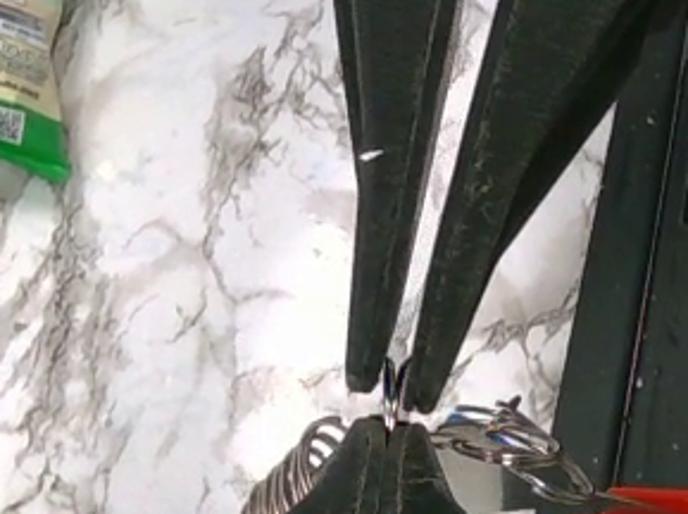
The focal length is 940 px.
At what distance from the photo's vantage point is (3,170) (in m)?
0.526

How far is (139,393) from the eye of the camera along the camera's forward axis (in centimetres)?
47.2

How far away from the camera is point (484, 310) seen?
0.487 m

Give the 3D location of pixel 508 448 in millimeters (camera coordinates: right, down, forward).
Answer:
(31, 36, 171)

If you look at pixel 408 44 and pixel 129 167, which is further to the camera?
pixel 129 167

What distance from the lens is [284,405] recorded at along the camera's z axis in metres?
0.468

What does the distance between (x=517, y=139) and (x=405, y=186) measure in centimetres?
1.7

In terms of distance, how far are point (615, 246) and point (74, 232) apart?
29.0 centimetres

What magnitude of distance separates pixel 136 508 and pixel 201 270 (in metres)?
0.126

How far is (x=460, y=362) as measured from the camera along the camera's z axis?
47.5 centimetres

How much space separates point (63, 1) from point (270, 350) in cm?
22.4

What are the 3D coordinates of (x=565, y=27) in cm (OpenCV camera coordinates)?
(2.7, -2.8, 11.5)

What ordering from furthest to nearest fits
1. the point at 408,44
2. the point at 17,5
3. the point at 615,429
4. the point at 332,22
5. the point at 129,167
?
the point at 332,22 → the point at 129,167 → the point at 17,5 → the point at 615,429 → the point at 408,44

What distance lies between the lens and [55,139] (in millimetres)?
508

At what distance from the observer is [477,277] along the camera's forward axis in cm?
13.0

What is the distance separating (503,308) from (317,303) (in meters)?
0.098

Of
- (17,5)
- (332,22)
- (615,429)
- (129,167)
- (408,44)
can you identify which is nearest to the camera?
(408,44)

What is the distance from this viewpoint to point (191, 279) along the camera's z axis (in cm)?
49.7

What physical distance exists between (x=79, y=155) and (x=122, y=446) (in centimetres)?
16.6

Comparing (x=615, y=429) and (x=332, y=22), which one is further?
(x=332, y=22)

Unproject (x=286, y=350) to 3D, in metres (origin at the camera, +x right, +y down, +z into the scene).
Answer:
(-0.028, 0.049, 0.479)

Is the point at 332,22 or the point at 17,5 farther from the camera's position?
the point at 332,22

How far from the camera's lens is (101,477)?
45.5 centimetres
